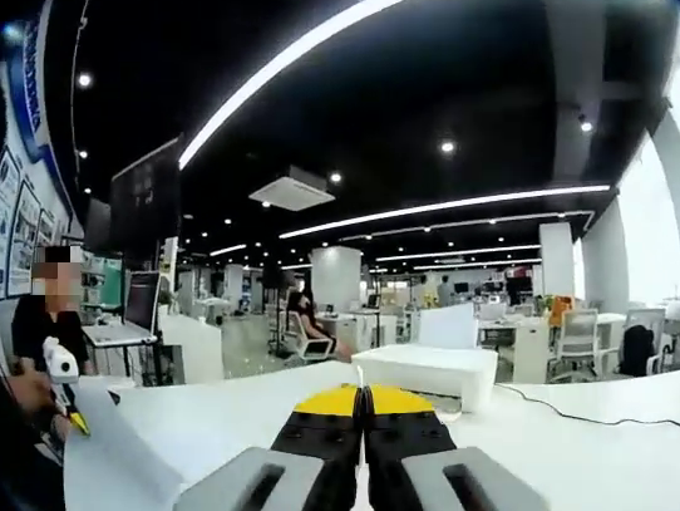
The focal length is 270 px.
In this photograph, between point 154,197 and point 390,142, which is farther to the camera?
point 390,142

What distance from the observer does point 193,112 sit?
7.320 feet

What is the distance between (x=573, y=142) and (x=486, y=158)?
1294mm

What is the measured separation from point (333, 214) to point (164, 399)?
15.646 feet

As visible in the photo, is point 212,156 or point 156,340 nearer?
point 156,340

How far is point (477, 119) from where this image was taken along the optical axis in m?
2.303

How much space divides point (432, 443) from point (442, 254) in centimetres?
549.6

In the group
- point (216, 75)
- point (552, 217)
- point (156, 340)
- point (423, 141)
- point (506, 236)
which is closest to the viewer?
point (156, 340)

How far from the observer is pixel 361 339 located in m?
3.798

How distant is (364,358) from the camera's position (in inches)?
29.76

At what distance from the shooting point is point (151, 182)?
31.41 inches

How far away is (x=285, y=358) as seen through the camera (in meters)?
4.403

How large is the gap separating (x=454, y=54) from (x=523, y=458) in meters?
2.492

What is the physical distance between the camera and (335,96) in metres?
2.248

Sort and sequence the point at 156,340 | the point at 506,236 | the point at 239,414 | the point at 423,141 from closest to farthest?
the point at 239,414 → the point at 156,340 → the point at 423,141 → the point at 506,236

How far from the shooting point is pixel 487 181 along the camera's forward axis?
11.562 ft

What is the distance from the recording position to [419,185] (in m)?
3.923

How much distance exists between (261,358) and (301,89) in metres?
4.174

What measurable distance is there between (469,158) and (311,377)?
10.810 ft

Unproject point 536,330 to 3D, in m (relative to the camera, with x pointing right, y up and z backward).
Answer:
(2.093, -0.799, -2.174)

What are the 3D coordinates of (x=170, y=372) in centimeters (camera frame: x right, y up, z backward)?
(-153.2, -100.0, -181.5)

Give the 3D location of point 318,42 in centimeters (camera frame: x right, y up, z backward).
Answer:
(-17.3, 135.2, -126.5)

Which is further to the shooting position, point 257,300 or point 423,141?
point 257,300
